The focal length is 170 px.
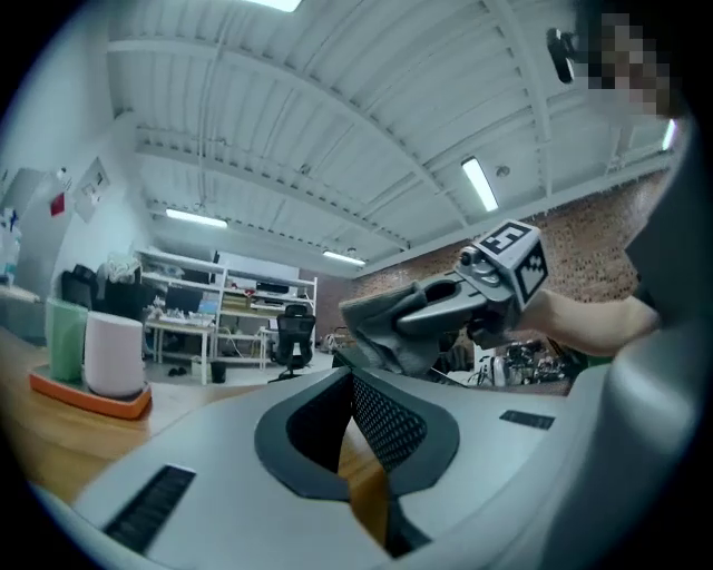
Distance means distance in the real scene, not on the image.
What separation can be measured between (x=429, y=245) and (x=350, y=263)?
2.40m

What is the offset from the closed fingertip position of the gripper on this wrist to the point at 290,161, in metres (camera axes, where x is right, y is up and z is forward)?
(-0.837, 1.633, 1.721)

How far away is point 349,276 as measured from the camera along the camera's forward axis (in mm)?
5236

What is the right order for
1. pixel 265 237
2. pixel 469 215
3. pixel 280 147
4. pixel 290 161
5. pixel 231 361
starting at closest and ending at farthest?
1. pixel 280 147
2. pixel 290 161
3. pixel 231 361
4. pixel 469 215
5. pixel 265 237

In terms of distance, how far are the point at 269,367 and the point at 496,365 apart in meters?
3.56

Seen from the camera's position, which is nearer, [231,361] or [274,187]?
[274,187]

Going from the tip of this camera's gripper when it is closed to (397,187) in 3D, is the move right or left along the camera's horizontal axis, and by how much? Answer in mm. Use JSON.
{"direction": "right", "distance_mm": 644}

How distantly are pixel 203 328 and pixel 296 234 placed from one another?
267.4cm

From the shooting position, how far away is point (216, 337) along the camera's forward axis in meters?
2.31

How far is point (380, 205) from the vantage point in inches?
108.04

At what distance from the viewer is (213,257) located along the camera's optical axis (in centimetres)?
377.2

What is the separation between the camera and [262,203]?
8.373 ft

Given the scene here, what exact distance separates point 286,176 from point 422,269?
321.6 cm

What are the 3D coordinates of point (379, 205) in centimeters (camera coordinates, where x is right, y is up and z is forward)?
(43.5, 135.4, 274.5)

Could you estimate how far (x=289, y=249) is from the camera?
13.126ft

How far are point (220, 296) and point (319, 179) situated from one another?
252.5 centimetres

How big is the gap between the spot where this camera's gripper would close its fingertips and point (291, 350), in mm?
2144

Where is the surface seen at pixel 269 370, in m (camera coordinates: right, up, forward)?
(-1.546, -1.583, 2.677)

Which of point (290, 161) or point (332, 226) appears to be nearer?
point (290, 161)

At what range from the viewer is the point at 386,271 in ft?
14.91

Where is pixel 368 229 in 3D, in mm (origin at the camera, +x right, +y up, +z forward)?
(275, 1056, 3221)

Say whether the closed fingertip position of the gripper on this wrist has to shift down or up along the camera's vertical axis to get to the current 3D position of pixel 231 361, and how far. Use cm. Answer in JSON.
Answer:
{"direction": "down", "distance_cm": 133.3}

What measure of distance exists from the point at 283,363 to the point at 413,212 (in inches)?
126.17

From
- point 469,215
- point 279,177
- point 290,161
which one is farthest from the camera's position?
point 469,215

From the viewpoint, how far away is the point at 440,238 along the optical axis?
3364 mm

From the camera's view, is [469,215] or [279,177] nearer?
[279,177]

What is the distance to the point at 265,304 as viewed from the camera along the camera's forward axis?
3206 mm
